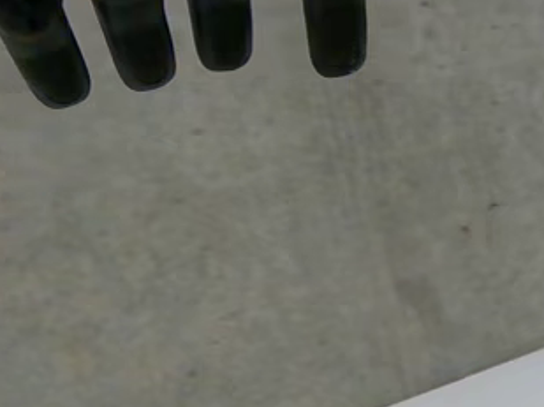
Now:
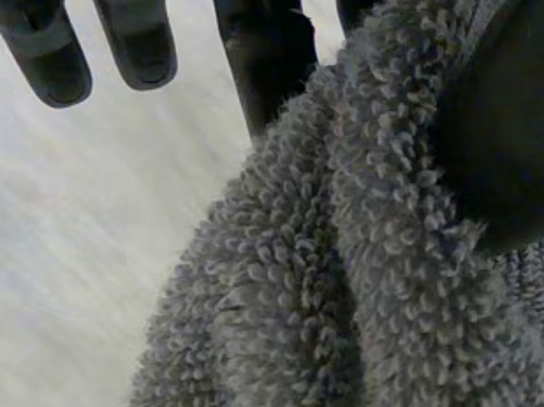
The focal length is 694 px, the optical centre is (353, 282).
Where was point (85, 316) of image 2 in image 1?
[196, 168]
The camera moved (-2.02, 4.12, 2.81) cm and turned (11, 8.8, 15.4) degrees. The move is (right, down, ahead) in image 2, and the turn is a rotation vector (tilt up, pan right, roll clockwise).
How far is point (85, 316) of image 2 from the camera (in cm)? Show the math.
In image 1: (196, 168)
Lens distortion: small
Without the rotation = (196, 168) rotated by (-11, -8.8, -15.4) degrees = (73, 361)
Disparity in y = 361 - 316 = 45 px
Pixels from centre = 361 - 282 = 79 px
Depth = (focal length · move down - pixels from centre · move ahead) / disparity = (694 · 4.12 - 79 · 2.81) / 45 = (2859.28 - 221.99) / 45 = 2637.29 / 45 = 58.6 cm
